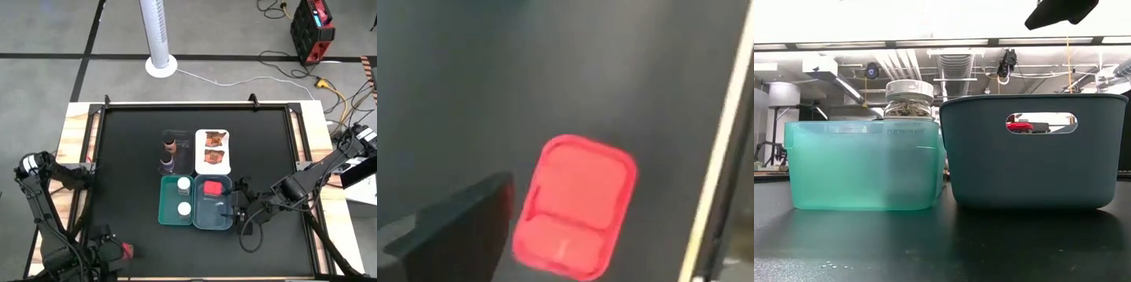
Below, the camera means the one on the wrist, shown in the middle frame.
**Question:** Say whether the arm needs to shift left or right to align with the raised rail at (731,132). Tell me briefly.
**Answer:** Right!

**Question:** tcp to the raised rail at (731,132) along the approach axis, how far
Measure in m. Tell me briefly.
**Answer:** Roughly 0.146 metres ahead of the tips.

